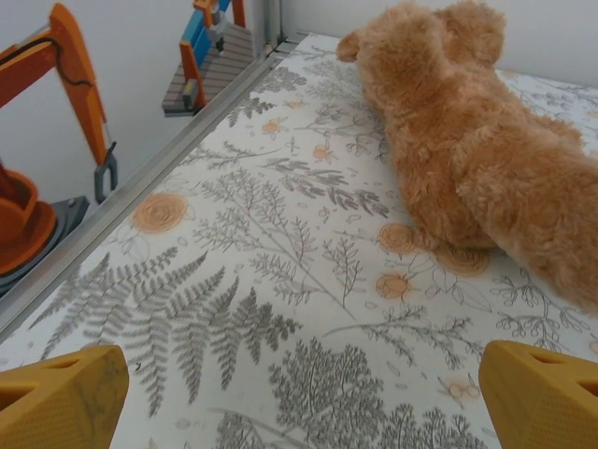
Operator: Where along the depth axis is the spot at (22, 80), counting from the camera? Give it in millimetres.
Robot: ~250 millimetres.
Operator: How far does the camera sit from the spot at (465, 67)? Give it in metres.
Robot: ~0.247 metres.
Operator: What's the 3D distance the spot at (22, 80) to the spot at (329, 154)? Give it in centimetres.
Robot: ~23.0 centimetres.
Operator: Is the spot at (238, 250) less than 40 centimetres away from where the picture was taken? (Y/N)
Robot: Y.
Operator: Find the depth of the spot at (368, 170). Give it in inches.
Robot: ~12.0 inches.
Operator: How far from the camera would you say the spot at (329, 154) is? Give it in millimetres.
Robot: ~318 millimetres.
